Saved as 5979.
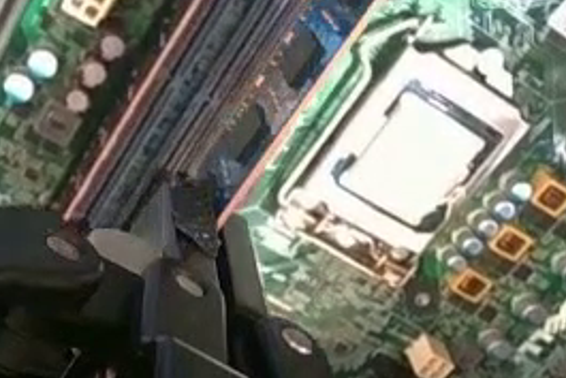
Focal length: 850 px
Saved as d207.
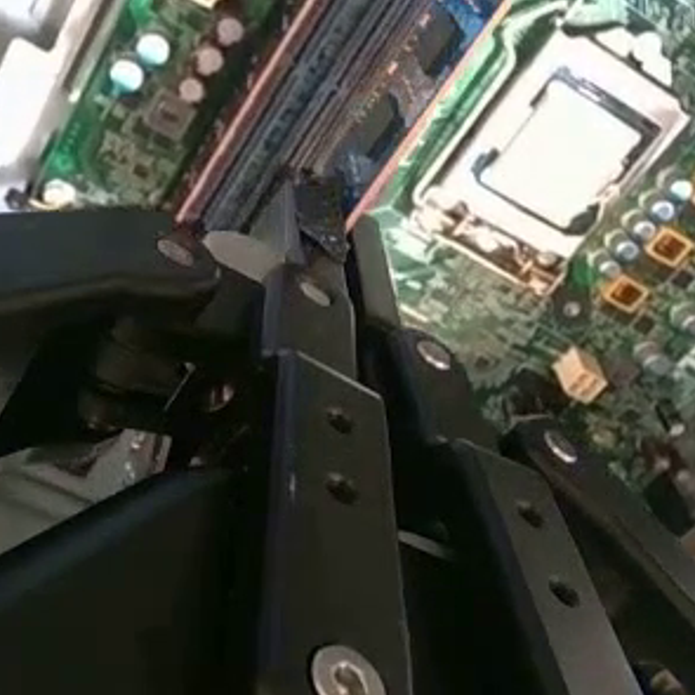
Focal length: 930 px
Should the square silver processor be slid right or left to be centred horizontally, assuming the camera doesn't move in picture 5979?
Left.
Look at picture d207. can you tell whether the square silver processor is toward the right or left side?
Right.
